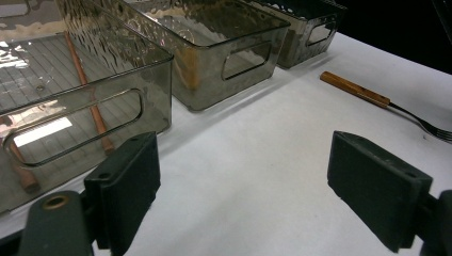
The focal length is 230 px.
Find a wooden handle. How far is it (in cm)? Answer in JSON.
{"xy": [328, 77], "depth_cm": 34.4}
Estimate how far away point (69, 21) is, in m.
0.315
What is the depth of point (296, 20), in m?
0.314
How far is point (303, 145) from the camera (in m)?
0.244
